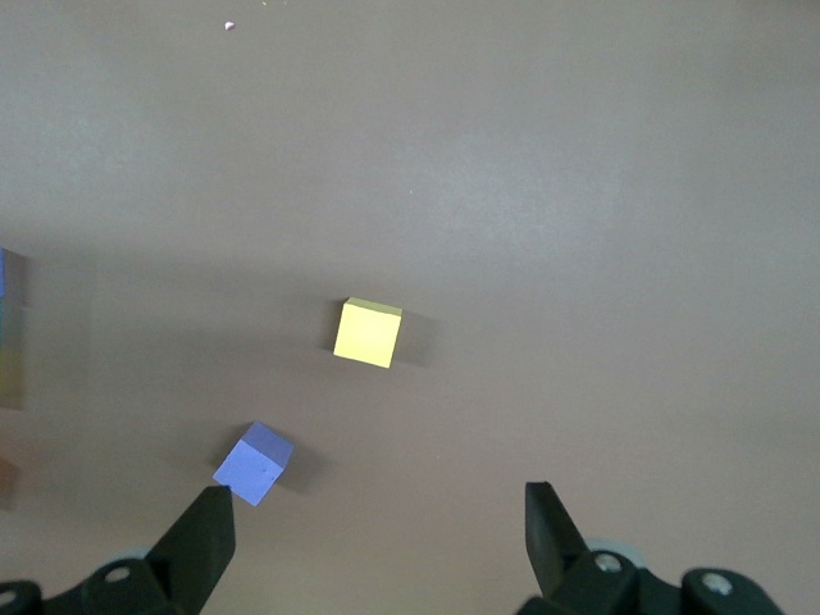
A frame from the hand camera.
Question: If the gripper were to line up with the yellow block @ (368, 329), would it shift left or right?
Answer: left

Question: How close are the fingertips to the blue cube @ (254, 464), distance-wise in mm? Number only.
Answer: 449

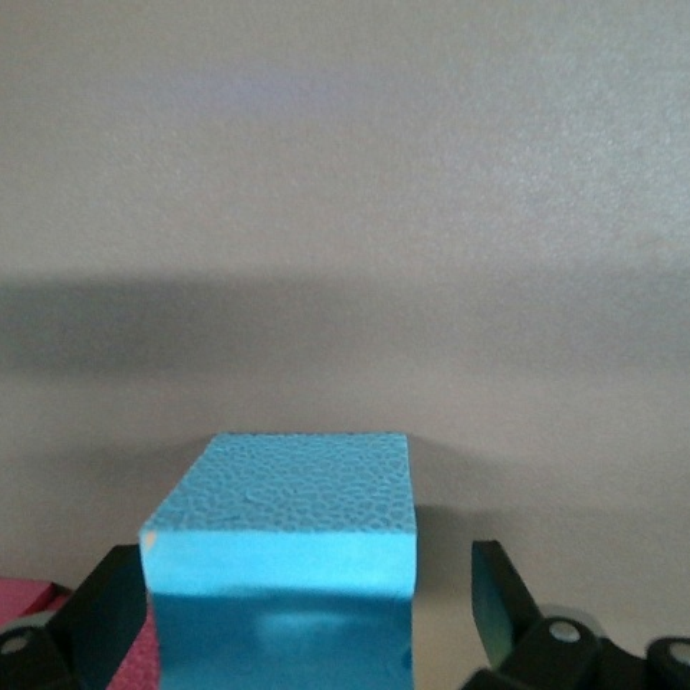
Question: How close are the fingertips to the blue block @ (281, 546), distance-wise in mm? Number only.
Answer: 51

